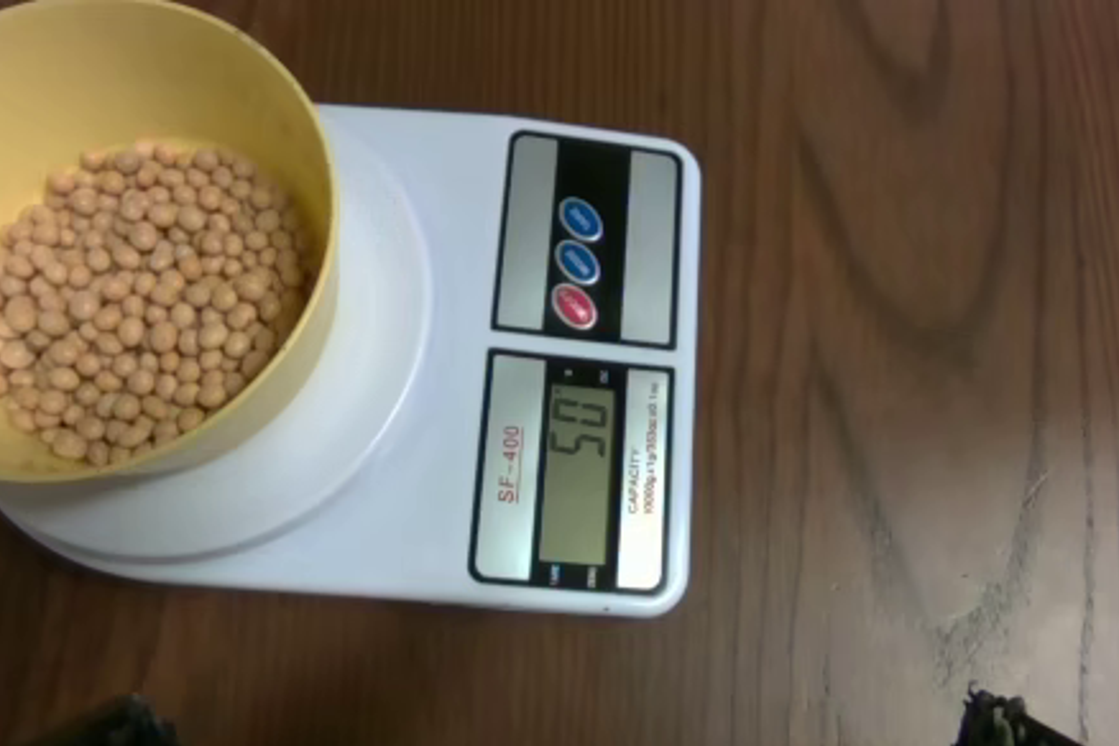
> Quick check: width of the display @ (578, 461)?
0.8 inches.
